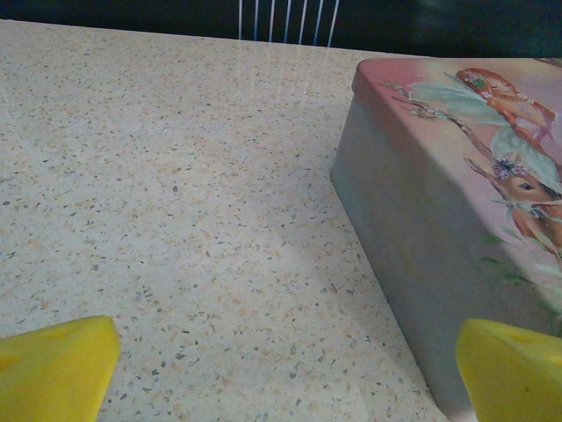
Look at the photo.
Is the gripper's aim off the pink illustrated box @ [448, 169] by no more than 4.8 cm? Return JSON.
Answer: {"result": false}
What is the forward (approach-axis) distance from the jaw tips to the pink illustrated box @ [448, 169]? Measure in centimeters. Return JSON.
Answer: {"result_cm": 6.1}
